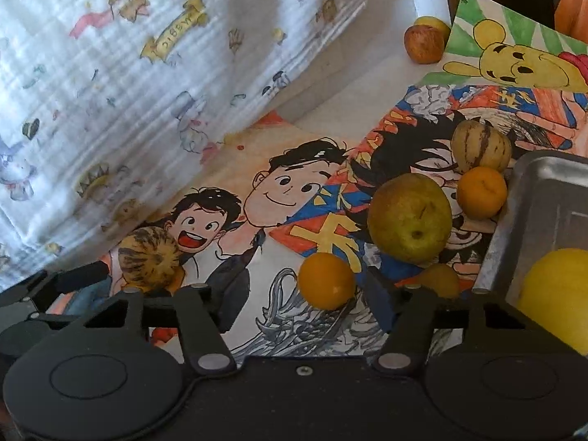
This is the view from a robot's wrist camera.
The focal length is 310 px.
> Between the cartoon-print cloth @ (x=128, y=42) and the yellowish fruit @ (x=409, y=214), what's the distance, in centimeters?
~24.0 centimeters
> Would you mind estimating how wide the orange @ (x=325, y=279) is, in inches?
~1.3 inches
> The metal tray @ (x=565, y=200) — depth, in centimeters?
~16.9 centimeters
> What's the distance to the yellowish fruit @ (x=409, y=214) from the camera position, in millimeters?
~154 millimeters
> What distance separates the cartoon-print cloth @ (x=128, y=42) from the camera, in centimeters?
~19.3 centimeters
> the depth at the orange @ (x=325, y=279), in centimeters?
~16.8 centimeters
